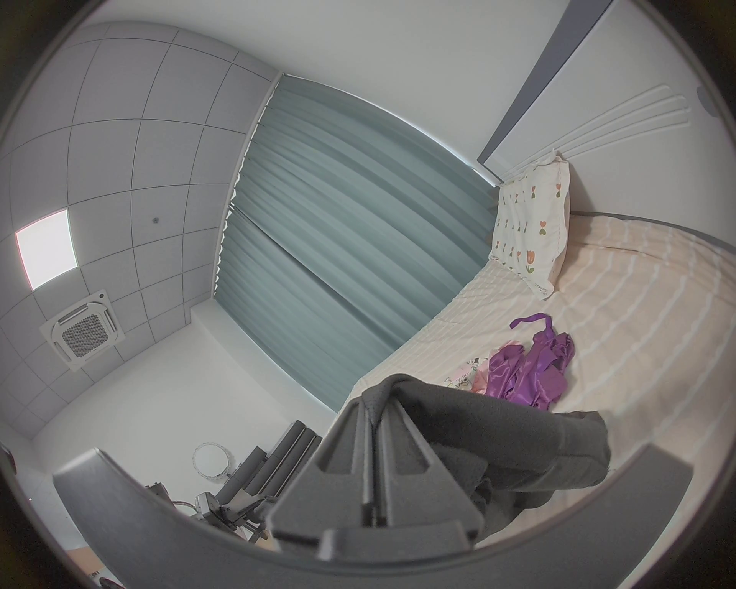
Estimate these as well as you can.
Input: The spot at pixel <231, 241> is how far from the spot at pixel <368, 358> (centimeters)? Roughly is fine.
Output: 229 centimeters
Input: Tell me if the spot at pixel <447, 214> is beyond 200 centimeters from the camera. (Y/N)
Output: N
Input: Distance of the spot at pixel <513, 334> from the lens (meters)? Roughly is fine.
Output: 0.53 meters
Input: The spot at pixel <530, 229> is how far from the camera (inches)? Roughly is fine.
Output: 21 inches
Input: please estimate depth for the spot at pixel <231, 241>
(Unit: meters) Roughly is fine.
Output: 2.26 meters
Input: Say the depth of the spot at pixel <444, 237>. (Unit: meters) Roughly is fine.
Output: 1.45 meters
